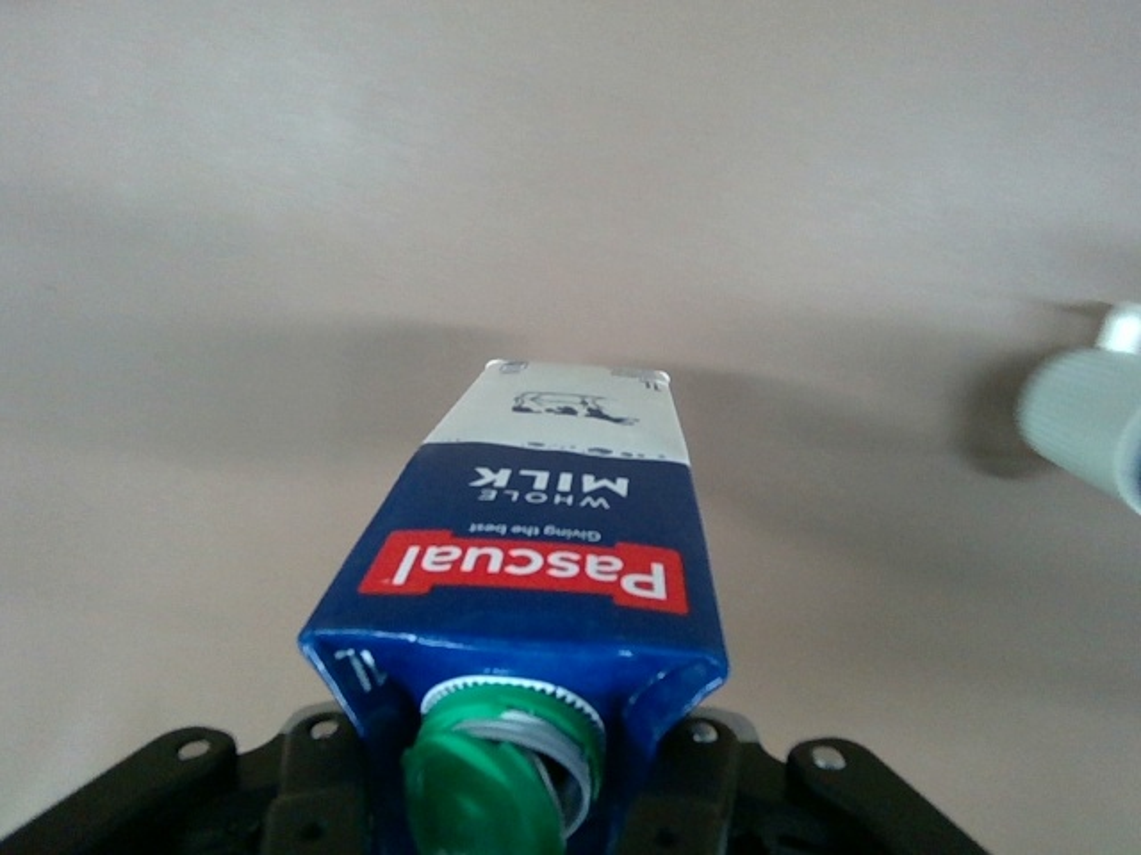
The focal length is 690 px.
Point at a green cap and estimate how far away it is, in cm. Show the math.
Location: (482, 791)
Edge pixels: (405, 768), (599, 768)
Apparent span = 599 - 405 = 194 px
Real span ≈ 3.1 cm
Distance = focal length · real span / apparent span = 690 · 3.1 / 194 = 11.0 cm
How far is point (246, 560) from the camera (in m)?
0.492
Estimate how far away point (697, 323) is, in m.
0.432
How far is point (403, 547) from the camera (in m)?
0.130
